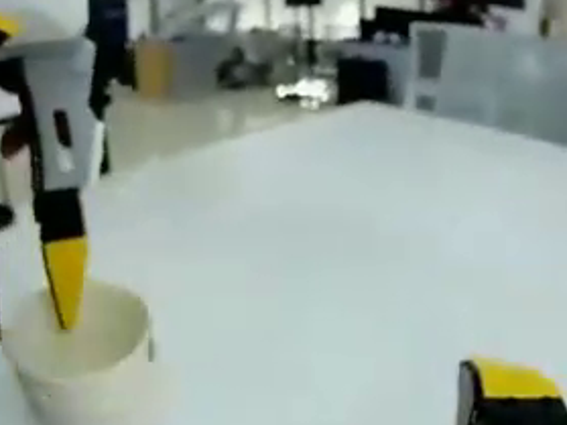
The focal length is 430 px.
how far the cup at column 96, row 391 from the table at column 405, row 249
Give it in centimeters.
I'd say 41 centimetres.
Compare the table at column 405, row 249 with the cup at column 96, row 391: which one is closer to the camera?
Going with the cup.
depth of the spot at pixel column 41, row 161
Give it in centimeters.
I'd estimate 16 centimetres.
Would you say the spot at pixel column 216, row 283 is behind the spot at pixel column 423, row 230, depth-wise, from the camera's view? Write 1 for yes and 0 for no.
0
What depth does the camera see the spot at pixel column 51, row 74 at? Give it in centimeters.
Roughly 15 centimetres.
